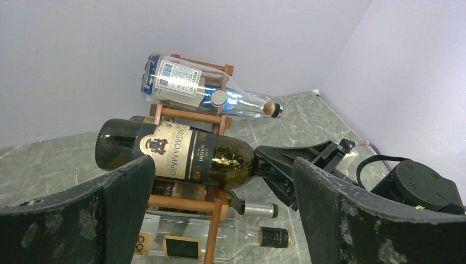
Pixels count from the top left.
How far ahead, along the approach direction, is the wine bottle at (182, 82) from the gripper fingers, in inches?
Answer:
9.1 in
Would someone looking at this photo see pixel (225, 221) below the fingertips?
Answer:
yes
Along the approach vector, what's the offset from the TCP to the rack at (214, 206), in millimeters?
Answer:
31 mm
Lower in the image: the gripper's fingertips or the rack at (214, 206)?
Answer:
the rack at (214, 206)
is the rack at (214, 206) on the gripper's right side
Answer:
no
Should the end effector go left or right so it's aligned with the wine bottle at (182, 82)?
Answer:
left
